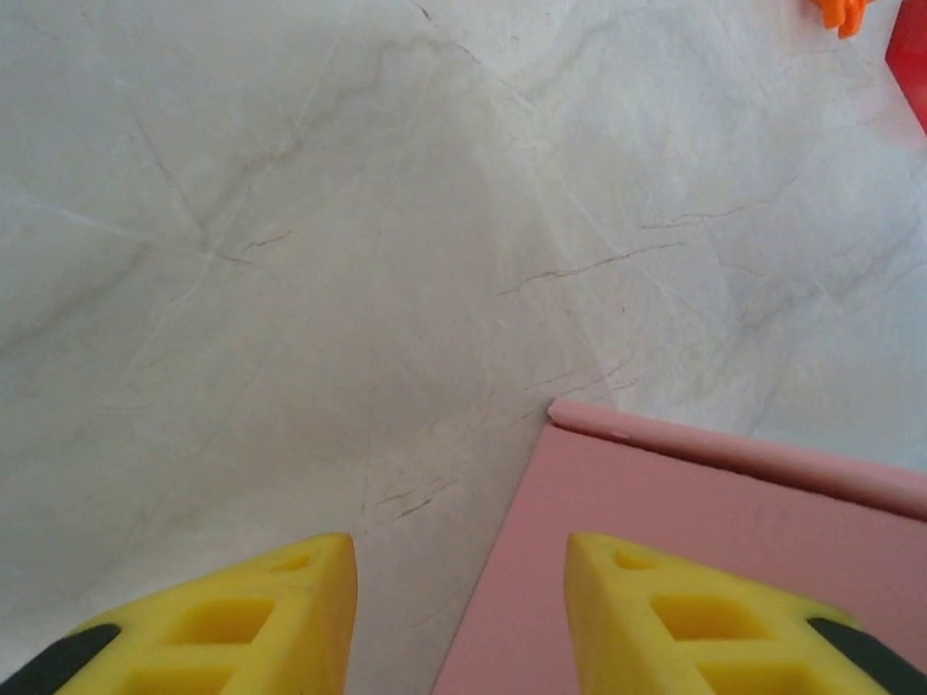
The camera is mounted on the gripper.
### how do i move the hand so it points straight at the red block, left/right and up/down
Give it in millimetres. Answer in a sentence.
191 millimetres right and 79 millimetres up should do it.

### If the gripper moves 400 millimetres in the direction it points, is it still short of the red block, or not? Write 1 for yes and 0 for no.
0

